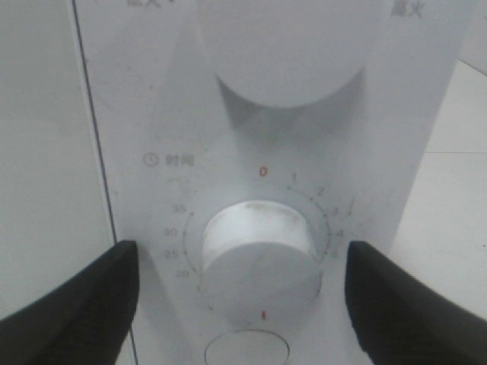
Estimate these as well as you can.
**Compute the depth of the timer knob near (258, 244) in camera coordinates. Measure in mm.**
Approx. 105 mm

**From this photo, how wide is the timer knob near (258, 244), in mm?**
Approx. 34 mm

